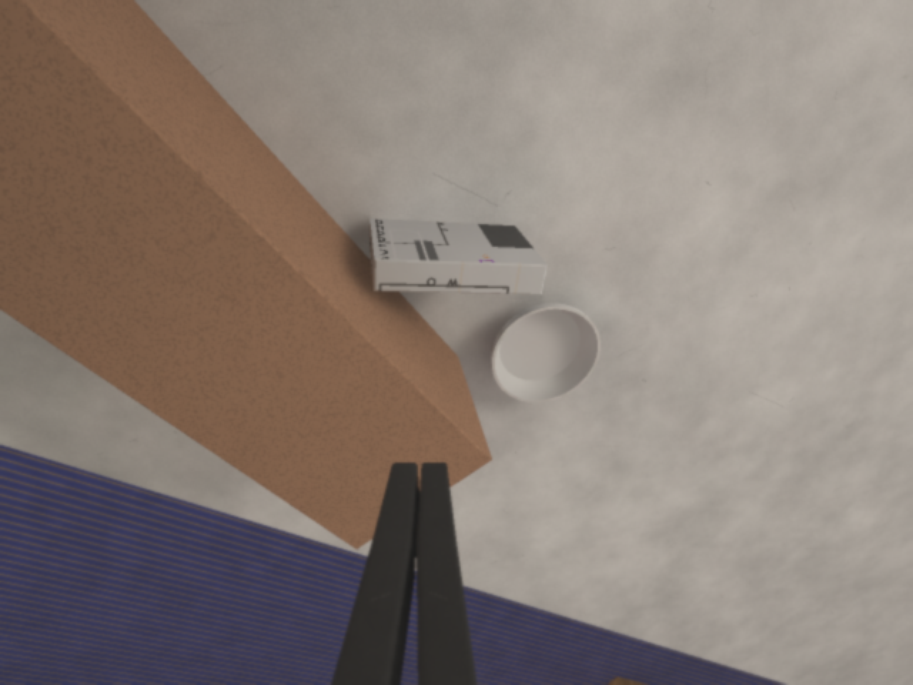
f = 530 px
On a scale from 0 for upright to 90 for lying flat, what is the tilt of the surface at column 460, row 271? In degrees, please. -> 89
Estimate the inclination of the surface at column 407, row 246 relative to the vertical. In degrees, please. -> 0
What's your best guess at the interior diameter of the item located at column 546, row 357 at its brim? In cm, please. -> 5.9
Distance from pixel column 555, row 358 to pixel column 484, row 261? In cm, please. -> 11.3
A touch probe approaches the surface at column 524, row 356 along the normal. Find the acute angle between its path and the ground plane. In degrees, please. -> 90
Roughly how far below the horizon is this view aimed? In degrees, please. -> 58
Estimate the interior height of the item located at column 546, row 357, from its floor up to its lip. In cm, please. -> 1.2
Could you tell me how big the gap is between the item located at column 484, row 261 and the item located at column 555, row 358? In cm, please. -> 3.0
